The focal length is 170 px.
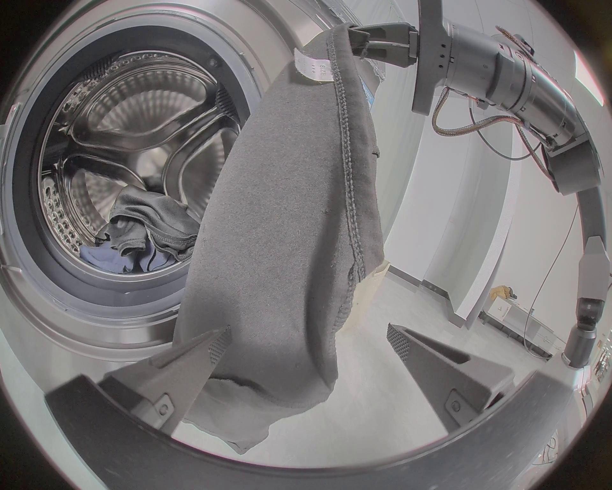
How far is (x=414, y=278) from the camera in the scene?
1923mm

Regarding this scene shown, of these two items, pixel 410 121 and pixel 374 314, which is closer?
pixel 374 314

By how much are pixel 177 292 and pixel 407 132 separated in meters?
2.271

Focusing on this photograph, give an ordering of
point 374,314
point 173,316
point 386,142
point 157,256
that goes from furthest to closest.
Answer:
point 386,142, point 374,314, point 157,256, point 173,316

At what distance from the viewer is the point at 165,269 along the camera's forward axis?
19.9 cm

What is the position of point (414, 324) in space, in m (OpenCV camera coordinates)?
(0.763, 0.562, 0.963)

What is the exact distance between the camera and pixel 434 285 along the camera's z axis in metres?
1.891

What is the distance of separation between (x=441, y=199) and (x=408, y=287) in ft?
3.947

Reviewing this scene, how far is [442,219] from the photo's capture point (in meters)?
1.708

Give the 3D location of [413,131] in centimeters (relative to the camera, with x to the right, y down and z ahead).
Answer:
(131.6, -138.1, 156.1)

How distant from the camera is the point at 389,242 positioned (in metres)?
2.107

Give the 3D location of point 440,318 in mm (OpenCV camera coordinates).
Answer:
(1232, 678, 1175)

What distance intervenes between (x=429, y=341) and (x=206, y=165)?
0.497 metres

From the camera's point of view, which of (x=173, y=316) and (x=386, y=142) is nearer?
(x=173, y=316)

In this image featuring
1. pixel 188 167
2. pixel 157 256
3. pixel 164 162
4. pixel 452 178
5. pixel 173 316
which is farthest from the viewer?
pixel 452 178

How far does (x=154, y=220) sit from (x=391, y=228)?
235.4 cm

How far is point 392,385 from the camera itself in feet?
1.506

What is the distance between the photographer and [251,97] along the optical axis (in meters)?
0.130

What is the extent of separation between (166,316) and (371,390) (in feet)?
2.082

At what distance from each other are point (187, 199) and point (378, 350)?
91.4 cm

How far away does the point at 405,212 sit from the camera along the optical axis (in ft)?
6.474

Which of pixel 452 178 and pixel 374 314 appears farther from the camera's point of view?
pixel 452 178

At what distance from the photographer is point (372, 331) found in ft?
2.558
